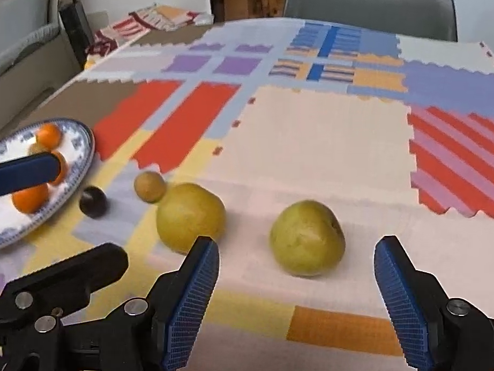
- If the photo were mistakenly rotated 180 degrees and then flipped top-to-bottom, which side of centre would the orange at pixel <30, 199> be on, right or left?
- Right
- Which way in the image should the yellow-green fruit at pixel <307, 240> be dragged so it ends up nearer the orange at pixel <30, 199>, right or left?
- Left
